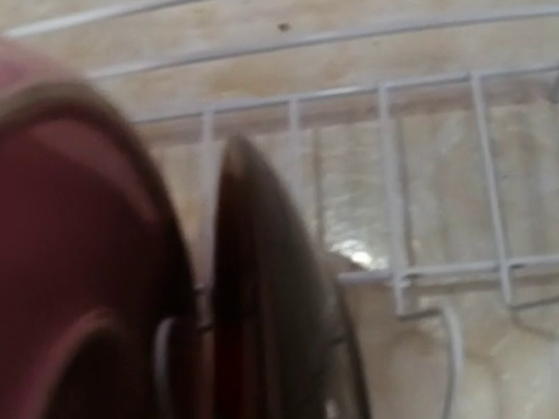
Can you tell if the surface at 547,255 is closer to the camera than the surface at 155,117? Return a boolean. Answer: true
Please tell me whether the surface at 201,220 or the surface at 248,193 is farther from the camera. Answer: the surface at 201,220
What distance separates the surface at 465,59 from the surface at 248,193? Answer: approx. 6.0 inches
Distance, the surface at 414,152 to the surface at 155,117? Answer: approx. 3.9 inches
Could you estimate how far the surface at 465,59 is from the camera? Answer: approx. 9.3 inches
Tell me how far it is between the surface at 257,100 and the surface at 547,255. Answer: approx. 4.5 inches
